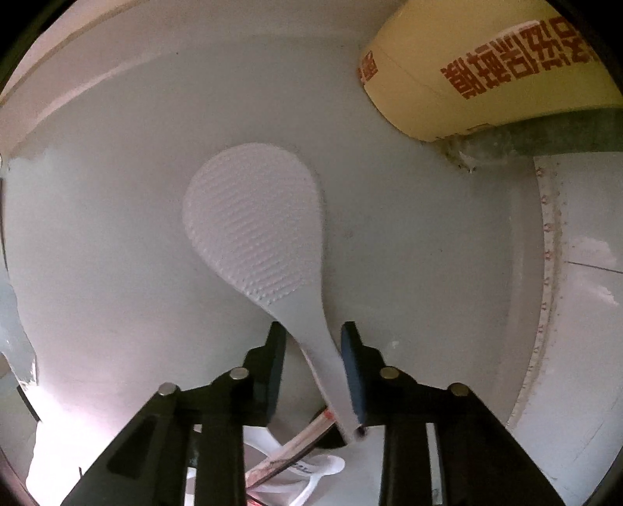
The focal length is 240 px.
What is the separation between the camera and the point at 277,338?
0.342 ft

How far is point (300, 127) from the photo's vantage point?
4.38 inches

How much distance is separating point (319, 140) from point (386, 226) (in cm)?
6.2

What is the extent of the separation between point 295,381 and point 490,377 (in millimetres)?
245

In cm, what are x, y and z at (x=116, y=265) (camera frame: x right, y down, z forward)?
(-10.3, -0.1, 9.6)

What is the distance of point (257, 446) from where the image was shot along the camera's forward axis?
0.124 metres

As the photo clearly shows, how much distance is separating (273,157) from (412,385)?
0.117 m

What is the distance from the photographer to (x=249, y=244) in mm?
114

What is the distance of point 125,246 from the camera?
9.7 centimetres

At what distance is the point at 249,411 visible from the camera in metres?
0.064

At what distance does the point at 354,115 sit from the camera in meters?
0.117

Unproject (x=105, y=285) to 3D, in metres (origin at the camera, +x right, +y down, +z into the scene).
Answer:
(-0.113, 0.011, 0.095)

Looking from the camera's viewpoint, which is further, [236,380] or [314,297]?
[314,297]

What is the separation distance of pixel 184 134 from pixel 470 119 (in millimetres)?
145

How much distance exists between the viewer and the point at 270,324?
12.5 centimetres

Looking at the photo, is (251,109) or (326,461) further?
(326,461)

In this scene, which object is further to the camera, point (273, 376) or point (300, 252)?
point (300, 252)

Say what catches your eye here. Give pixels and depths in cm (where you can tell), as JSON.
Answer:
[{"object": "white rice paddle", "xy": [253, 222], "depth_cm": 11.3}, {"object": "pale counter", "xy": [97, 233]}]
